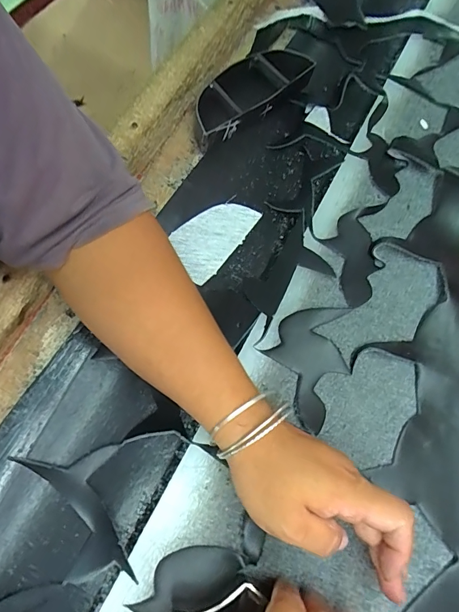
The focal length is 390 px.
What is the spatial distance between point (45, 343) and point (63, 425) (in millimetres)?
76

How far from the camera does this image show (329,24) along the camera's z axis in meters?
0.513

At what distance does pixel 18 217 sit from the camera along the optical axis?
0.775ft

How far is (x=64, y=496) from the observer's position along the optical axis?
321 millimetres

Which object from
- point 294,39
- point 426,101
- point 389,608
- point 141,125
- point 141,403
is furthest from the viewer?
point 294,39

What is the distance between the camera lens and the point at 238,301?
14.69 inches

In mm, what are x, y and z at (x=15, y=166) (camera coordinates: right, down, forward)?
(-122, -79, 221)

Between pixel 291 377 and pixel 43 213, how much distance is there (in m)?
0.231

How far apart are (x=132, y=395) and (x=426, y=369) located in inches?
10.51

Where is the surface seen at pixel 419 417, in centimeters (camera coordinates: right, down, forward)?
(16.3, 9.6, 33.2)

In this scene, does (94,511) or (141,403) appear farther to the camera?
(141,403)

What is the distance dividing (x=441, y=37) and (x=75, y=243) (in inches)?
20.98

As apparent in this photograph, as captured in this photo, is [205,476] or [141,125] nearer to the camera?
[205,476]

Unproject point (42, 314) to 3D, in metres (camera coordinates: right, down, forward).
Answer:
(-0.175, 0.008, 0.362)

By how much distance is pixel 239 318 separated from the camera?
0.366 metres

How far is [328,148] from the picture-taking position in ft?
1.501

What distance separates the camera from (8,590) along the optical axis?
29.6cm

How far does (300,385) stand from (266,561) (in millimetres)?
135

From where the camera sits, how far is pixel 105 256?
0.268 metres

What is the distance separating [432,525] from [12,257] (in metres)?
0.372

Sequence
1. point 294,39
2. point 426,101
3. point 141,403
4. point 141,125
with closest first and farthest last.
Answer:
point 141,403
point 141,125
point 426,101
point 294,39

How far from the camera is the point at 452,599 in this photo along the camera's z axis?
283 mm

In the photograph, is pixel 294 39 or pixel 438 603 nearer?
pixel 438 603
